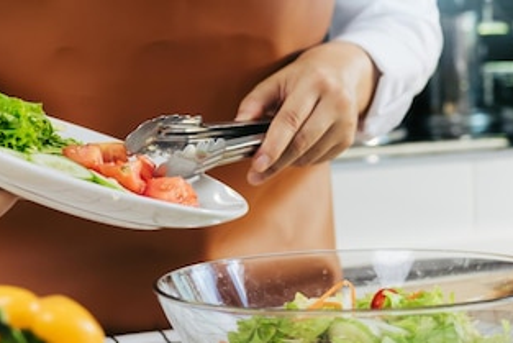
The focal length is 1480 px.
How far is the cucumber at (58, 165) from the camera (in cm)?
109.9
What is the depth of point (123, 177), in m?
1.11
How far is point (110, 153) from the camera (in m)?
1.16
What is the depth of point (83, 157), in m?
1.13
